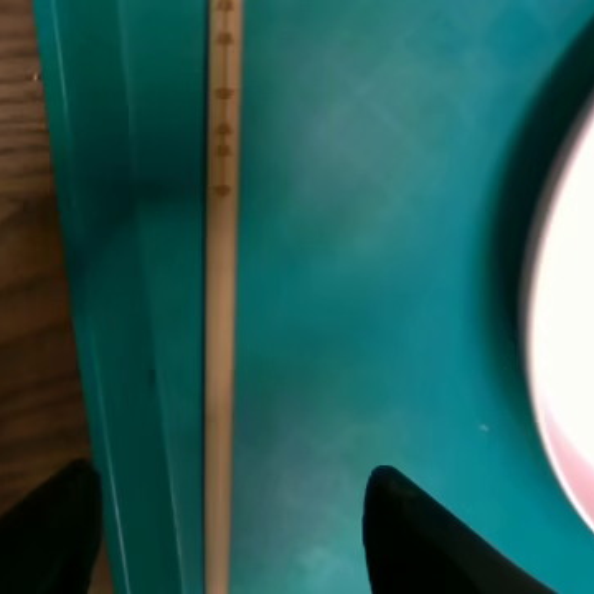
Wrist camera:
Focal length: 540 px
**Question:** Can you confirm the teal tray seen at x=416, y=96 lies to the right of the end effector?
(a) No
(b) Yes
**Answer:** b

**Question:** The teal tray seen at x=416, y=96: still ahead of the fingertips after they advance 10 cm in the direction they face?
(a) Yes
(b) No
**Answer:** b

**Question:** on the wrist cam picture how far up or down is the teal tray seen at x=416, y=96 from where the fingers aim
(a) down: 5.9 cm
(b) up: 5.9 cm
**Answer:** b

